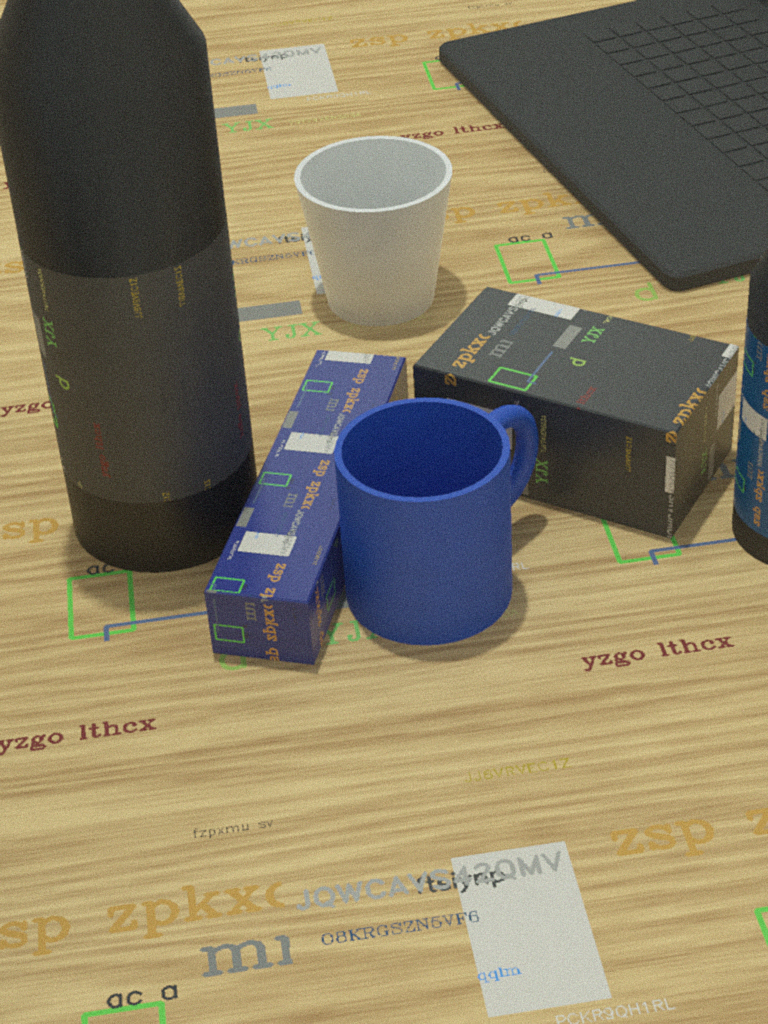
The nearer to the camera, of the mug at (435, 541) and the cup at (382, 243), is the mug.
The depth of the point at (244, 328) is 103.7 centimeters.
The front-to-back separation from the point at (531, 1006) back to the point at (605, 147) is 47.2 centimeters.
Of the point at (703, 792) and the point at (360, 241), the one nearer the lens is the point at (703, 792).
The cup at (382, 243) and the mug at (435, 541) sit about 24.7 centimeters from each other.
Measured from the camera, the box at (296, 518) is 84.6 centimeters away.
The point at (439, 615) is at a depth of 81.9 centimeters.
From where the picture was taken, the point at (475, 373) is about 88.5 centimeters away.
